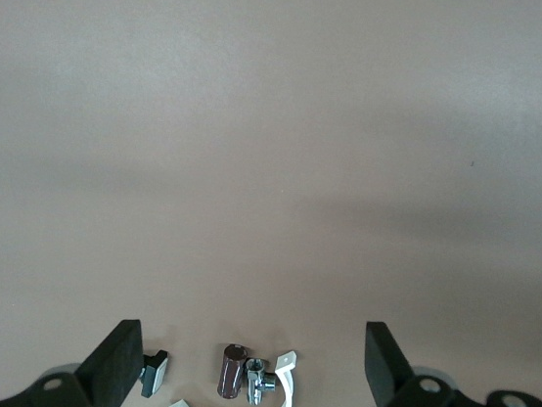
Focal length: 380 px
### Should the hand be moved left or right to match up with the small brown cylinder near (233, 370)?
left

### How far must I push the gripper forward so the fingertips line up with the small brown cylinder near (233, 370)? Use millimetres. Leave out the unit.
285

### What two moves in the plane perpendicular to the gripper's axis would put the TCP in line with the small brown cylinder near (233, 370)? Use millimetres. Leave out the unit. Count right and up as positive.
(-44, -174)

